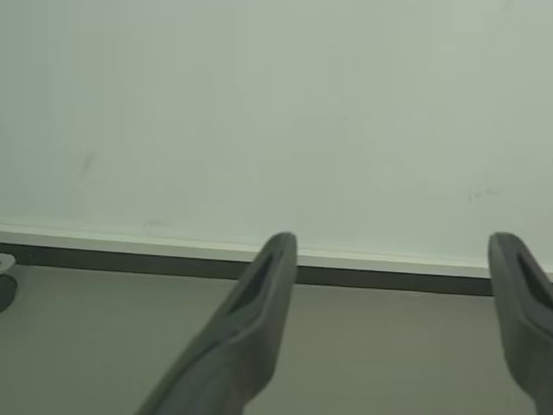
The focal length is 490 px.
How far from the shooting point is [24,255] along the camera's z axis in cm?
80.0

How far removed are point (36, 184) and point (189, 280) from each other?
9.84 inches

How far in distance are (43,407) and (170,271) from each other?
25.7 cm

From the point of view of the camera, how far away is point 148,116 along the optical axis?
68.5 cm

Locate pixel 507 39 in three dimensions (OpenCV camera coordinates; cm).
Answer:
(29.5, -22.0, 58.3)

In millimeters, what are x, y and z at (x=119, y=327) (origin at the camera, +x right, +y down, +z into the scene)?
(-214, 169, 724)

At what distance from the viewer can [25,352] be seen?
684 millimetres

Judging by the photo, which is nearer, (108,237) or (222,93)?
(222,93)

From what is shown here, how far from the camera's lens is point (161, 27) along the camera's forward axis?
627 mm

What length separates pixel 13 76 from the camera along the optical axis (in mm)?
675

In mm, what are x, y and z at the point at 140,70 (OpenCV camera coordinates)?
(-163, -170, 657)

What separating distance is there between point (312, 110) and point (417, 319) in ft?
1.226

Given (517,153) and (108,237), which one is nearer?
(517,153)

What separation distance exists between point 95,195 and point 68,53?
7.74 inches

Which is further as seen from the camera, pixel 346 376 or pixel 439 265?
pixel 439 265

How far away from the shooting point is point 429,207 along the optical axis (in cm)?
71.6

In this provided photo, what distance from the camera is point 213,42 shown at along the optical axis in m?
0.629

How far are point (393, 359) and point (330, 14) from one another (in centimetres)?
48.1

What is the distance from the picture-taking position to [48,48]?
653 mm

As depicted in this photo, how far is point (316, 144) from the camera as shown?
68.4 centimetres

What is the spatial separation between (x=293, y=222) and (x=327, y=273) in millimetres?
116
